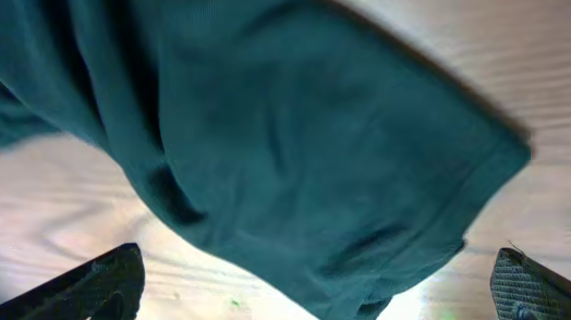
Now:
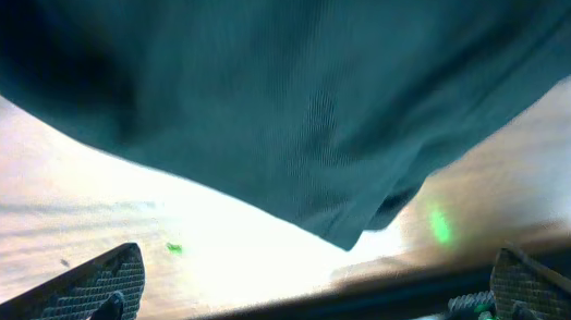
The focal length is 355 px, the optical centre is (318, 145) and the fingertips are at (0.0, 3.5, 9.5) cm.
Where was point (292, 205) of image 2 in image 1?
[300, 296]
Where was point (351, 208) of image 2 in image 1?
[337, 306]
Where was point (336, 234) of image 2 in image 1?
out of view
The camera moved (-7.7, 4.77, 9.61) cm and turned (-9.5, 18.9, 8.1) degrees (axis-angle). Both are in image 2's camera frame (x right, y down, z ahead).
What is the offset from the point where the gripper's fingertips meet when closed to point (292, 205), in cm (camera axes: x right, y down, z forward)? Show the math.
Match in image 1: (300, 296)
Lens distortion: small
With the camera's turn undone = (300, 296) rotated by (9.5, -18.9, -8.1) degrees = (199, 247)
Shift in x = 199 - 292 = -93 px
Pixels from centre = 199 - 318 = -119 px
Depth = (focal length * move right - pixels from centre * move ahead) / shift = (355 * (-7.7) - (-119) * 9.61) / (-93) = (-2733.5 - (-1143.59)) / (-93) = -1589.91 / (-93) = 17.1 cm
Right of the camera = (x - centre x) * depth / focal length = (292 - 318) * 17.1 / 355 = -1.3 cm
Down from the camera = (y - centre y) * depth / focal length = (205 - 145) * 17.1 / 355 = 2.9 cm
Offset = (right, down, depth) - fingertips = (-1.3, 2.9, 17.1) - (0.0, 3.5, 9.5) = (-1.3, -0.6, 7.6) cm
Between the fingers? no
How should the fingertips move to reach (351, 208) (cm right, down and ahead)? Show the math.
Match in image 1: (337, 306)
Lens distortion: small
With the camera's turn undone = (337, 306) rotated by (9.5, -18.9, -8.1) degrees = (238, 247)
Shift in x = 238 - 351 = -113 px
Pixels from centre = 238 - 318 = -80 px
Depth = (focal length * move right - pixels from centre * move ahead) / shift = (355 * (-7.7) - (-80) * 9.61) / (-113) = (-2733.5 - (-768.8)) / (-113) = -1964.7 / (-113) = 17.4 cm
Right of the camera = (x - centre x) * depth / focal length = (351 - 318) * 17.4 / 355 = 1.6 cm
Down from the camera = (y - centre y) * depth / focal length = (208 - 145) * 17.4 / 355 = 3.1 cm
Offset = (right, down, depth) - fingertips = (1.6, 3.1, 17.4) - (0.0, 3.5, 9.5) = (1.6, -0.4, 7.9) cm
Between the fingers? no
